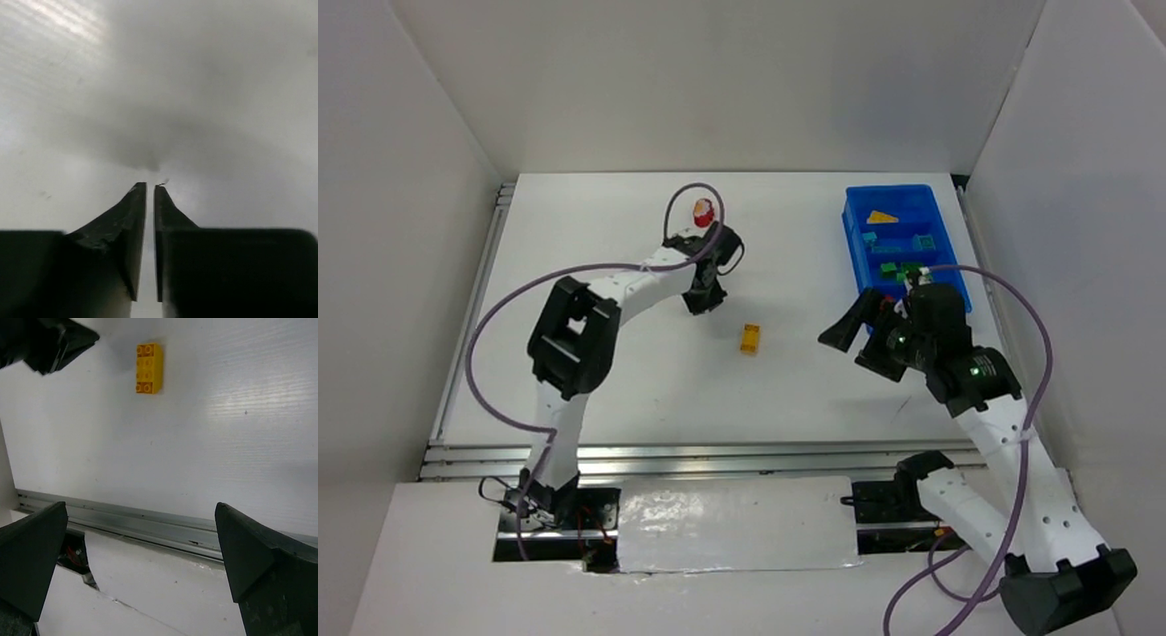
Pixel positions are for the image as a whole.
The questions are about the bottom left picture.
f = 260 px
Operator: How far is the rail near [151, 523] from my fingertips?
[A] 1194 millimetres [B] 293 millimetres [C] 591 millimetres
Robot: B
